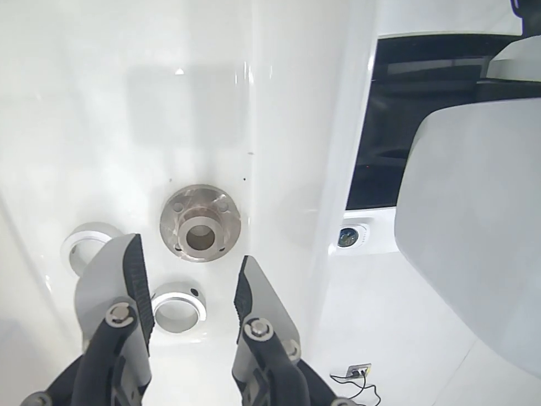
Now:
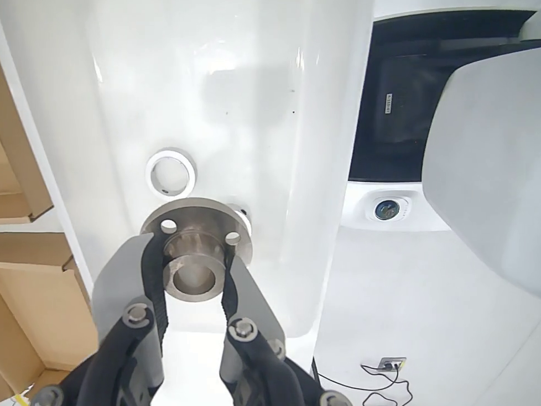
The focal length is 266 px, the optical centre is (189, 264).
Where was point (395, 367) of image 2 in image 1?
[361, 373]
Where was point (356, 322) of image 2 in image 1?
[322, 336]
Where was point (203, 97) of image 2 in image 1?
[131, 163]
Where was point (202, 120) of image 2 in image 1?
[133, 191]
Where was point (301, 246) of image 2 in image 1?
hidden
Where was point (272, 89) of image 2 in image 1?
[221, 153]
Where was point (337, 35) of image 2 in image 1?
[301, 84]
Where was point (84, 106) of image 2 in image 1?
out of view
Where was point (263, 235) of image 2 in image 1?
[224, 315]
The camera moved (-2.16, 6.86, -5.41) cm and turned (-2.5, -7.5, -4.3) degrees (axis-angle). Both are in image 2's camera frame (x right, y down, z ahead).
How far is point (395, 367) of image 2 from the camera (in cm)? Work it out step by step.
In image 1: (361, 373)
Lens distortion: too large to triangulate
Depth by eye ≈ 138.2 cm
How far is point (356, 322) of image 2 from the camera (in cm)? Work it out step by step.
In image 1: (322, 336)
Lens distortion: small
Corrected for the turn = (322, 336) rotated by (2.5, 7.5, 4.3) degrees = (361, 340)
Parallax in y = 340 - 322 = 18 px
Pixels from centre = 340 - 264 = 76 px
Depth = (focal length × move down - pixels from centre × move ahead) / parallax = (266 × 6.86 - 76 × (-5.41)) / 18 = (1824.76 - (-411.16)) / 18 = 2235.92 / 18 = 124.2 cm
